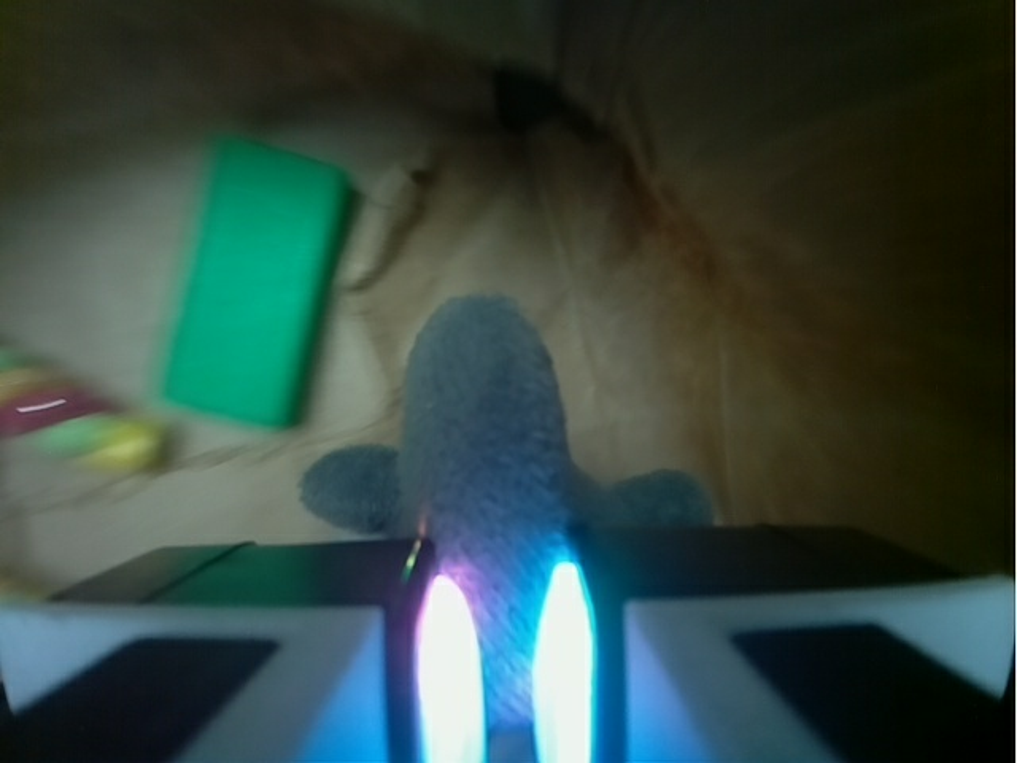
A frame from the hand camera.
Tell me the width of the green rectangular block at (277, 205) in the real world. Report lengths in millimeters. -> 29 mm
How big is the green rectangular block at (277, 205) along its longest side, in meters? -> 0.060 m
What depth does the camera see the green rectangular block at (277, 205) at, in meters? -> 0.113 m
